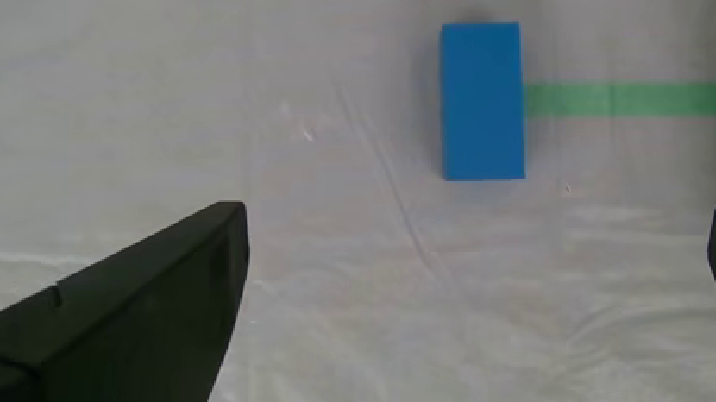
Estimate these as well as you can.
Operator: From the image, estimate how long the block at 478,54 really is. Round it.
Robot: 0.08 meters
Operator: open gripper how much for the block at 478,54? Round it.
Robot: 0.04 meters
